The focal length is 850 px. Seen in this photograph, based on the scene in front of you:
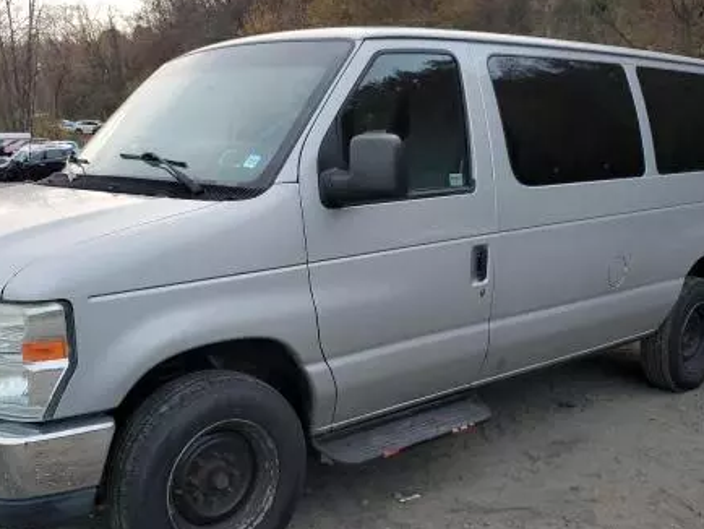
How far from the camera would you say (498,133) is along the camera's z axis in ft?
13.5

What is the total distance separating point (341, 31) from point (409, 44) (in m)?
0.31

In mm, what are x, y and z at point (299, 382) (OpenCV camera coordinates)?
(-223, 498, 3559)

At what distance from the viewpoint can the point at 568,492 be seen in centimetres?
419

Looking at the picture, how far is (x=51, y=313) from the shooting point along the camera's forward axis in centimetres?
274

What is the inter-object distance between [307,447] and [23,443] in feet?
4.58

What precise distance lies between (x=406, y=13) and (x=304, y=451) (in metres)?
30.6

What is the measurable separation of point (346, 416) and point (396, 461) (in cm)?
96

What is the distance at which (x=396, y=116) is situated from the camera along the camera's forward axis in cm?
377

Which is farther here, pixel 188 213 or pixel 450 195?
pixel 450 195

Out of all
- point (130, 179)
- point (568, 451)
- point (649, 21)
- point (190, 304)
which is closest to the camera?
point (190, 304)

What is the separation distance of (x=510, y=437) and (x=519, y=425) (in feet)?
0.66

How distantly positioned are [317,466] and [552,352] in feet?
4.64

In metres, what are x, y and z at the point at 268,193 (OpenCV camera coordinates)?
(-0.32, -0.27, 3.29)

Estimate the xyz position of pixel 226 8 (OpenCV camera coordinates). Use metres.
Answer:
(-8.09, -16.38, 55.03)

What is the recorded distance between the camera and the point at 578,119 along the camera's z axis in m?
4.67

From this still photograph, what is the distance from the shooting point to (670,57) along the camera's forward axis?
5513 millimetres

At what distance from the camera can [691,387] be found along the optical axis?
5.73m

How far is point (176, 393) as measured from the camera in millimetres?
3091

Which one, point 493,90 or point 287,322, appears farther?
point 493,90

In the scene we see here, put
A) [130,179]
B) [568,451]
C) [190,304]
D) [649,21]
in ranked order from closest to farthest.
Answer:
1. [190,304]
2. [130,179]
3. [568,451]
4. [649,21]

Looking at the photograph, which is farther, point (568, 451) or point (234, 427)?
point (568, 451)

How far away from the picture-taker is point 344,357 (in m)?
3.56
